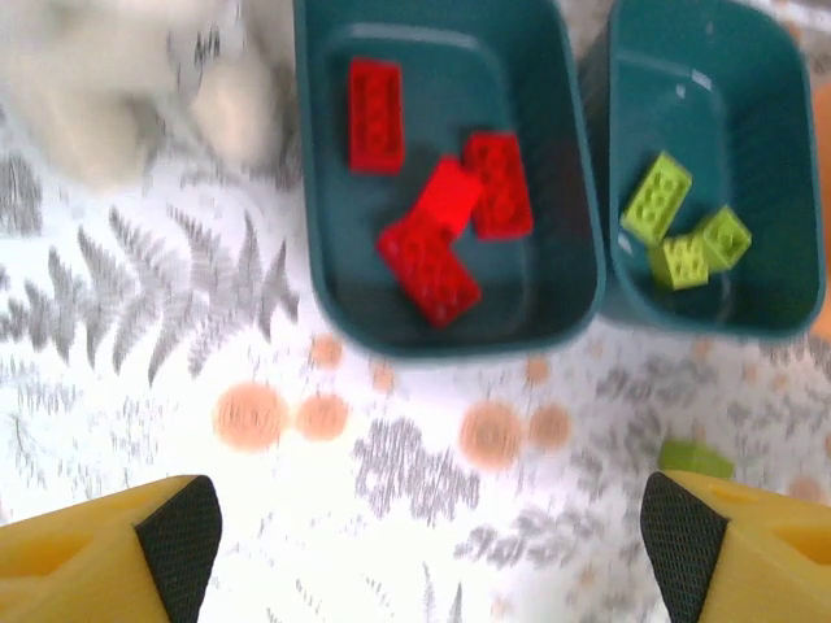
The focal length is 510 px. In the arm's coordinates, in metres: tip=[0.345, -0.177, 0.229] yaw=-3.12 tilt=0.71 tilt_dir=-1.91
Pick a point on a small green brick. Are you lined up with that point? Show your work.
Small green brick: at (651, 213)
Spot straight below the gripper: (321, 445)
Offset right in the picture ≈ 0.232 m
Offset up in the picture ≈ 0.158 m
Picture right, in the arm's axes = (cos(yaw), sin(yaw)) = (cos(-3.12), sin(-3.12)) = (-1.000, -0.022)
Picture up, in the arm's axes = (-sin(yaw), cos(yaw)) = (0.022, -1.000)
Move = offset right × picture right + offset up × picture up = 0.232 × (-1.000, -0.022) + 0.158 × (0.022, -1.000) = (-0.229, -0.163) m
New position = tip + move = (0.345, -0.177) + (-0.229, -0.163) = (0.116, -0.340) m
Length of the move = √((-0.229)² + (-0.163)²) = 0.281 m
Lined up (within 0.02 m)? 0.281 ≥ 0.02, so no
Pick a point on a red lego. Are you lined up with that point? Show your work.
Red lego: at (377, 96)
Spot straight below the gripper: (321, 445)
Offset right in the picture ≈ 0.027 m
Offset up in the picture ≈ 0.211 m
Picture right, in the arm's axes = (cos(yaw), sin(yaw)) = (cos(-3.12), sin(-3.12)) = (-1.000, -0.022)
Picture up, in the arm's axes = (-sin(yaw), cos(yaw)) = (0.022, -1.000)
Move = offset right × picture right + offset up × picture up = 0.027 × (-1.000, -0.022) + 0.211 × (0.022, -1.000) = (-0.022, -0.212) m
New position = tip + move = (0.345, -0.177) + (-0.022, -0.212) = (0.323, -0.389) m
Length of the move = √((-0.022)² + (-0.212)²) = 0.213 m
Lined up (within 0.02 m)? 0.213 ≥ 0.02, so no
